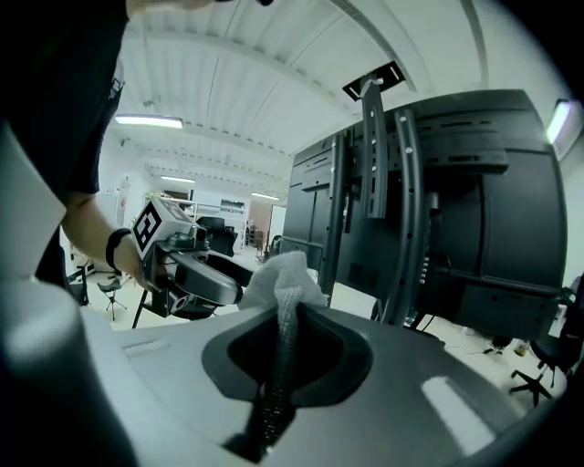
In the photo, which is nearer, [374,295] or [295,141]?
[374,295]

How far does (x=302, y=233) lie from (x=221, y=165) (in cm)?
411.8

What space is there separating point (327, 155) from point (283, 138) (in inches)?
89.93

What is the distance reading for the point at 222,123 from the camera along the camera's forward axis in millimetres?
1908

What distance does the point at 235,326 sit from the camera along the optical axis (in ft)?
0.205

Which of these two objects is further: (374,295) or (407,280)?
(374,295)

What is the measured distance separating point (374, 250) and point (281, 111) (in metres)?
2.310

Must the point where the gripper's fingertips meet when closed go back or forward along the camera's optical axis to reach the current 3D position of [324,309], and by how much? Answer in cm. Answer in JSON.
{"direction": "back", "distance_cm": 2.2}

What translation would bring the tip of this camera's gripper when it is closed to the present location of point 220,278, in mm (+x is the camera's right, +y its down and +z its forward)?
(-66, -7, 19)

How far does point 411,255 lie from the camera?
0.220m

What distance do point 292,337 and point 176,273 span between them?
0.131m

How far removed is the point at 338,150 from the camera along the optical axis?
389 millimetres

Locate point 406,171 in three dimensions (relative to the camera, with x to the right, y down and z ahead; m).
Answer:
(0.244, -0.135, 0.231)

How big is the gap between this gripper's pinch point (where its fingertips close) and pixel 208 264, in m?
0.153

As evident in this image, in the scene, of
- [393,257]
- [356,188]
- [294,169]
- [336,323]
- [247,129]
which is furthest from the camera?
[247,129]

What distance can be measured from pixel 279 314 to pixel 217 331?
45 mm

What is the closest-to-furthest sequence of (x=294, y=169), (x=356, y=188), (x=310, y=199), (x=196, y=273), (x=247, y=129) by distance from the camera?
(x=196, y=273)
(x=356, y=188)
(x=310, y=199)
(x=294, y=169)
(x=247, y=129)

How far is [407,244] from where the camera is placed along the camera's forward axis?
227mm

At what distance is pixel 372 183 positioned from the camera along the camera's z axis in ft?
1.094

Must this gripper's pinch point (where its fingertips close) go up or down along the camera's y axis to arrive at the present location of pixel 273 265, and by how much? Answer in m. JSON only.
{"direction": "up", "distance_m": 0.026}

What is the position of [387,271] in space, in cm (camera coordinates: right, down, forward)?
(26.2, 10.5, 33.1)

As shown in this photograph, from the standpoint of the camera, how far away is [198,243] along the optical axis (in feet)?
0.610

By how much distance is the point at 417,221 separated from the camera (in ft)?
0.693

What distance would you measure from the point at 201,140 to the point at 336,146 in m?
3.402

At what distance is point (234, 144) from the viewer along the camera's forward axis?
235.0 cm

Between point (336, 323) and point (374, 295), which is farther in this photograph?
point (374, 295)

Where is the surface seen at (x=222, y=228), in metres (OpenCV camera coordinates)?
(-0.731, -0.051, 1.328)
